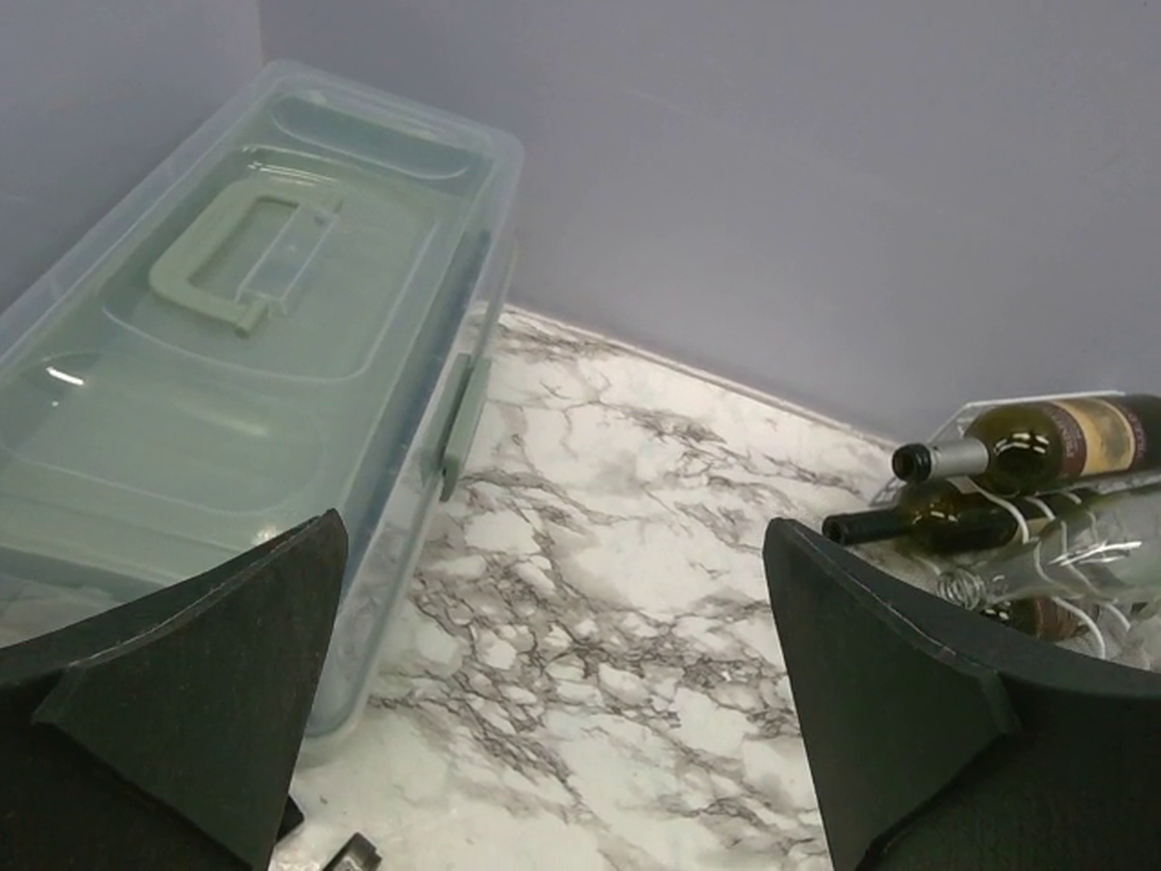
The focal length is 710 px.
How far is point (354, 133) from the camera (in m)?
0.472
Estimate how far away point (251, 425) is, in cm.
31.3
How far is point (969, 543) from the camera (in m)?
0.600
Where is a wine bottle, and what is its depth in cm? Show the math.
Location: (1025, 445)
Edge pixels: (1023, 402), (1032, 493)
Apparent span = √((1032 − 1023)² + (493 − 402)²) = 91 px
Real span ≈ 7.0 cm
Distance = focal length × real span / apparent span = 710 × 7.0 / 91 = 54.6 cm
